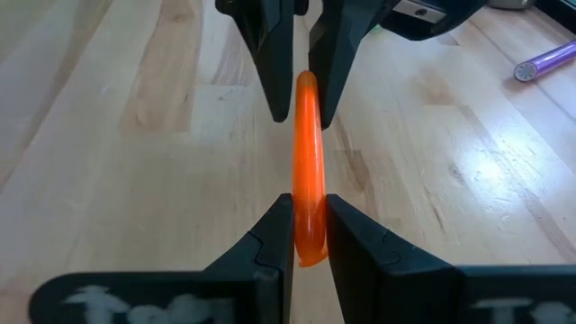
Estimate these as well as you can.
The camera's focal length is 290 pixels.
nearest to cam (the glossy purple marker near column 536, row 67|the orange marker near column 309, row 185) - the orange marker
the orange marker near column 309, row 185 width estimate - 0.01 metres
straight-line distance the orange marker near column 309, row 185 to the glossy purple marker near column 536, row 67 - 0.29 metres
